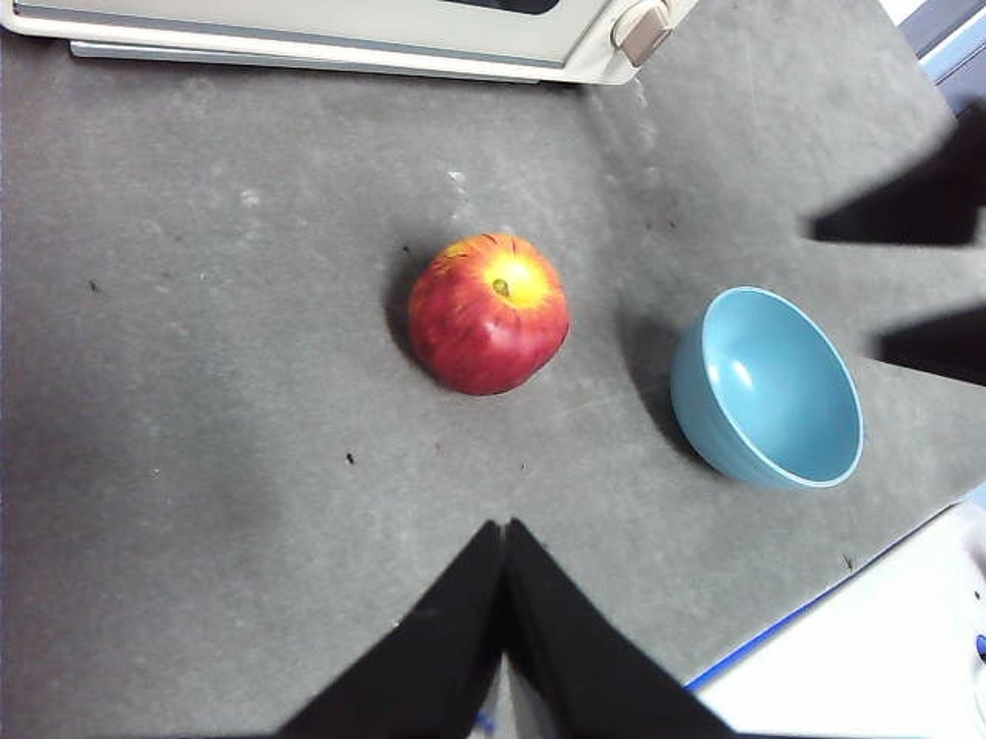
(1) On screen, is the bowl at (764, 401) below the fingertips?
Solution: no
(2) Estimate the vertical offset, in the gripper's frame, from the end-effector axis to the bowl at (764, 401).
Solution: 10.8 centimeters down
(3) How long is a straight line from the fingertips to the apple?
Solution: 19.5 centimeters
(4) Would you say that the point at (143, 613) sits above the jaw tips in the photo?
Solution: no
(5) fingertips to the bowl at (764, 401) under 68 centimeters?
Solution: yes
